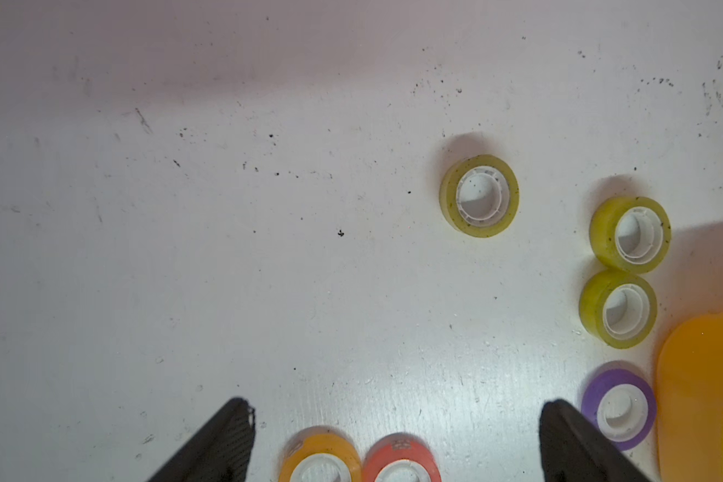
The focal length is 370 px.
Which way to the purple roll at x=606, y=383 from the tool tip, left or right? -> right
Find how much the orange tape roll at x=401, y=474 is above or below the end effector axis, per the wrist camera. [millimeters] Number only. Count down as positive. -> +175
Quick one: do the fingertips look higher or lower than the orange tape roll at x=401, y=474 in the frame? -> higher
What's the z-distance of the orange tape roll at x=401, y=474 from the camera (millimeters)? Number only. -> 252
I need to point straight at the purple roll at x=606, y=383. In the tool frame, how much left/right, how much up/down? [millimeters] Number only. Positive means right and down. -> (+151, +130)
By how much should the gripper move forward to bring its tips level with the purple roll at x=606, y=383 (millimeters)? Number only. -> 118
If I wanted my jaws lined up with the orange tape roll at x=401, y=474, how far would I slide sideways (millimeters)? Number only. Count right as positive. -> +6
